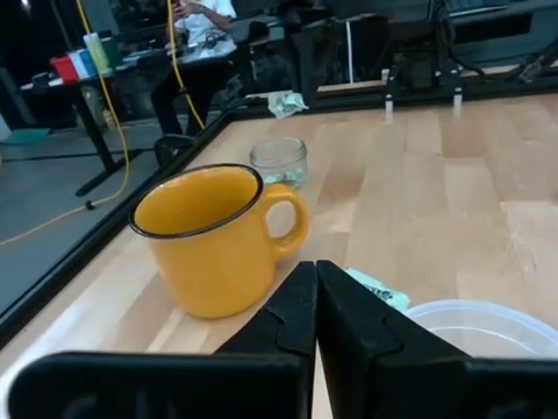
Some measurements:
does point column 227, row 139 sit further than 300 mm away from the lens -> yes
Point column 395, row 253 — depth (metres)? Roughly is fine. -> Roughly 0.35 m.
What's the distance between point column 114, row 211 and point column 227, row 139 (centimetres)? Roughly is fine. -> Straight line: 27 cm.
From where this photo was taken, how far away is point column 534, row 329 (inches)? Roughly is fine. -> Estimated at 8 in.
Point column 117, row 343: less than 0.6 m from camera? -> yes
